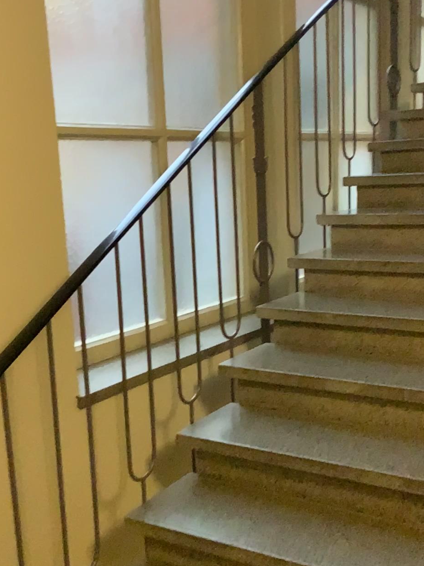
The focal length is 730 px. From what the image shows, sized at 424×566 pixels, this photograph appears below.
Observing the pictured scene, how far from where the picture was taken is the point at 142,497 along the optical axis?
2792mm

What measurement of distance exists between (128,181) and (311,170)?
103 centimetres

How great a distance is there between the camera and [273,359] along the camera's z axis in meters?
2.77

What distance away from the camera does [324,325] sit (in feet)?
9.43

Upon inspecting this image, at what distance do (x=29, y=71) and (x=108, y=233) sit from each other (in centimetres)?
76

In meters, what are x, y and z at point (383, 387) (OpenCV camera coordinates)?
(0.58, 0.35, 2.45)

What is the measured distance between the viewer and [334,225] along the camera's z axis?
3541 millimetres

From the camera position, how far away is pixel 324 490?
7.49 feet

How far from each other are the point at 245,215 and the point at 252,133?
1.16ft

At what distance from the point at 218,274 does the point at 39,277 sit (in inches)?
35.3

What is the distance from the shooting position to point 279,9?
139 inches

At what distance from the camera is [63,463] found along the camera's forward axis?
7.90 ft

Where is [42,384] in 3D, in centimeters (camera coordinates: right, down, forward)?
(-52, 31, 224)

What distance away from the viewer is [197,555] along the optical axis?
7.13 ft

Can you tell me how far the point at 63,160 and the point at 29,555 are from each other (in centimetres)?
136

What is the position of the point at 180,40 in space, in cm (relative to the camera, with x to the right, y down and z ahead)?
(-15, -114, 347)

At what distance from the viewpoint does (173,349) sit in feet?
8.71

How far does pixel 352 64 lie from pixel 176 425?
248 centimetres
